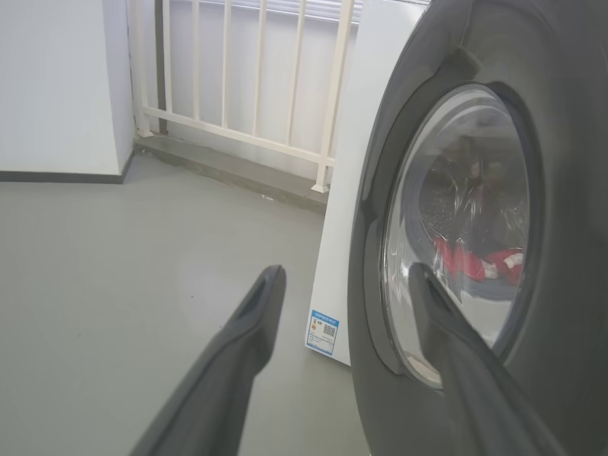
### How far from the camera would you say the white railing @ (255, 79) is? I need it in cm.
140

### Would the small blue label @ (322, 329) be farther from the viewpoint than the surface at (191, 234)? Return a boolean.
false

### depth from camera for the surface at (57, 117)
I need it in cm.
139

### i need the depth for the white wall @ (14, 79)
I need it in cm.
130

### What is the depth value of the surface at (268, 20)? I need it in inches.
50

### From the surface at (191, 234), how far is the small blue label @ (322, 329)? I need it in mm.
690

